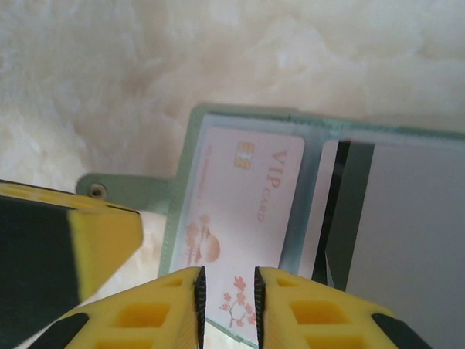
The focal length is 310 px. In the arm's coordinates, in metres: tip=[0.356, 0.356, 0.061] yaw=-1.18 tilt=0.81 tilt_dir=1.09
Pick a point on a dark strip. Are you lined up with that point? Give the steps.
Dark strip: pixel (341, 244)
Going straight down, the gripper lands at: (277, 265)
Error right in the picture ≈ 0.026 m
Error up in the picture ≈ 0.010 m
Picture right, in the arm's axes = (cos(yaw), sin(yaw)) = (cos(-1.18), sin(-1.18)) = (0.381, -0.925)
Picture up, in the arm's axes = (-sin(yaw), cos(yaw)) = (0.925, 0.381)
Move = error right * picture right + error up * picture up = 0.026 * (0.381, -0.925) + 0.010 * (0.925, 0.381) = (0.019, -0.020) m
New position = tip + move = (0.356, 0.356) + (0.019, -0.020) = (0.375, 0.336) m
Distance to move = sqrt(0.019^2 + (-0.020)^2) = 0.028 m
Lined up (within 0.02 m)? 0.028 >= 0.02, so no
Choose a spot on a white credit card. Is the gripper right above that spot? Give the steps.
White credit card: pixel (234, 218)
Going straight down, the gripper lands at: (277, 265)
Error right in the picture ≈ -0.021 m
Error up in the picture ≈ 0.018 m
Picture right, in the arm's axes = (cos(yaw), sin(yaw)) = (cos(-1.18), sin(-1.18)) = (0.381, -0.925)
Picture up, in the arm's axes = (-sin(yaw), cos(yaw)) = (0.925, 0.381)
Move = error right * picture right + error up * picture up = -0.021 * (0.381, -0.925) + 0.018 * (0.925, 0.381) = (0.009, 0.026) m
New position = tip + move = (0.356, 0.356) + (0.009, 0.026) = (0.365, 0.382) m
Distance to move = sqrt(0.009^2 + 0.026^2) = 0.028 m
Lined up (within 0.02 m)? 0.028 >= 0.02, so no
